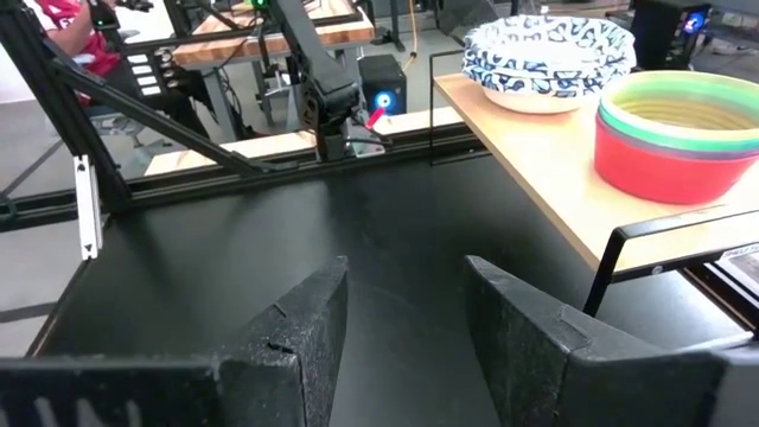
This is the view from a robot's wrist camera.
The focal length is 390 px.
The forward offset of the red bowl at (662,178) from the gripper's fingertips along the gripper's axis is 17.6 cm.
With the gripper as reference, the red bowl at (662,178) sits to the right.
